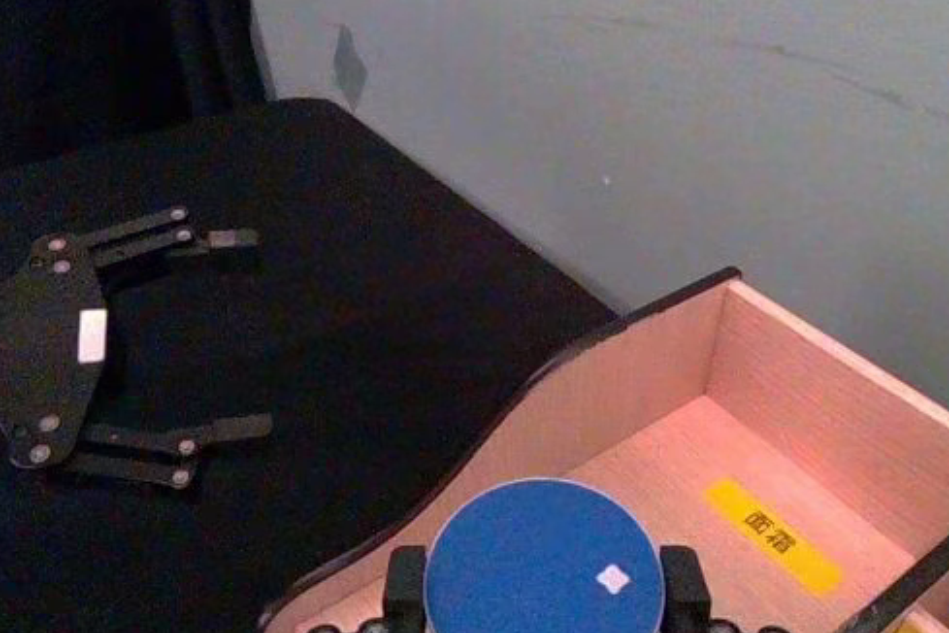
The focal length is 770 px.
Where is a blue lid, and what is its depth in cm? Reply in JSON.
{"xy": [544, 591], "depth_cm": 15.1}
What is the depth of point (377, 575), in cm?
23.6
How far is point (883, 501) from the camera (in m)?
0.241
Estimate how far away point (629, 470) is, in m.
0.271
